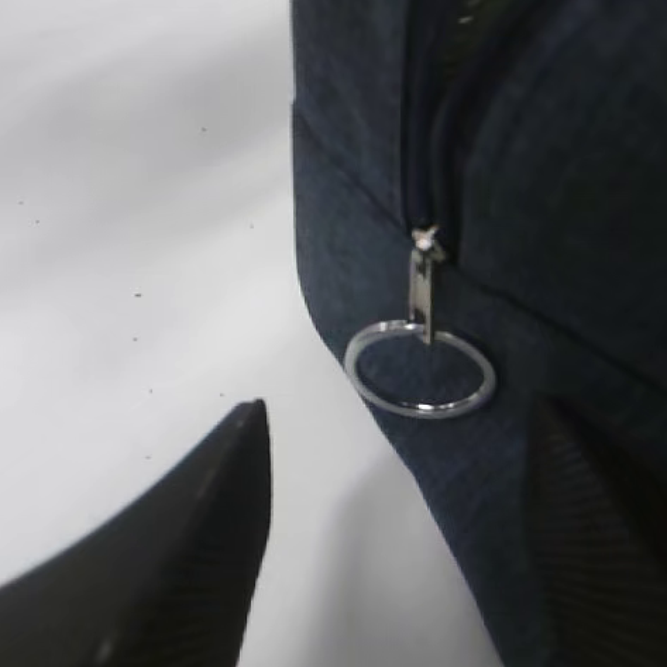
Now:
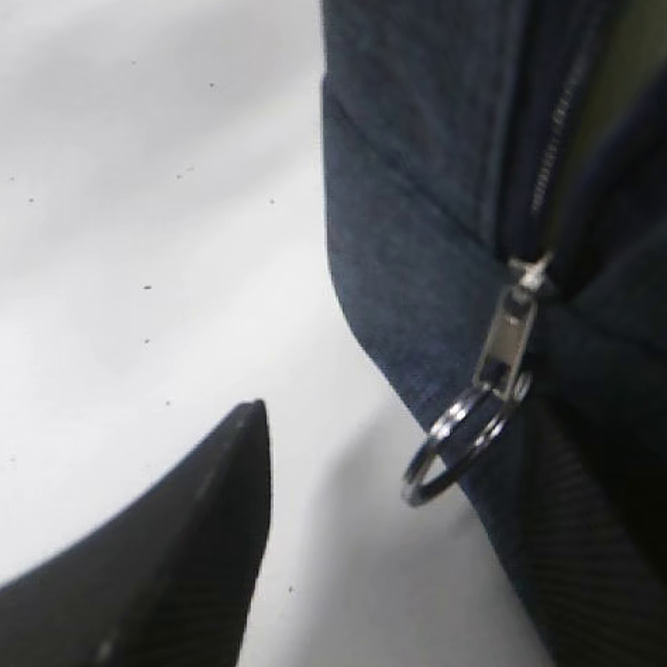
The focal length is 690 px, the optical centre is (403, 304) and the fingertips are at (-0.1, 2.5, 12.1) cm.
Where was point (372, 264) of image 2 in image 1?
[325, 256]
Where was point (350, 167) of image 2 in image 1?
[310, 169]
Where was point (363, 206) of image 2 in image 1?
[318, 202]
